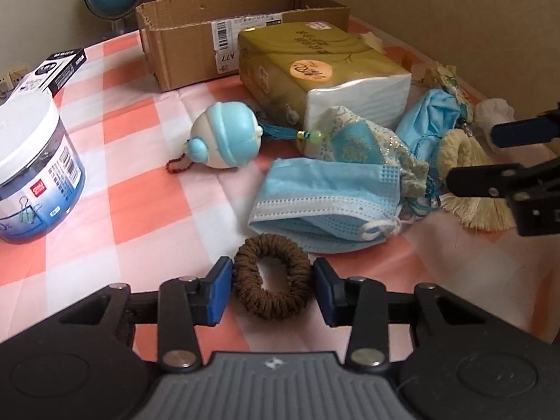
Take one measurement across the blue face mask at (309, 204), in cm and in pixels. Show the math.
True size ≈ 8.3 cm
Endpoints: (255, 200), (398, 212)
Size in the image = √((398 − 255)² + (212 − 200)²) = 144 px
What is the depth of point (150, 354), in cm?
14.0
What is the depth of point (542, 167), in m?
0.108
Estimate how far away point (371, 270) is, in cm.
17.1
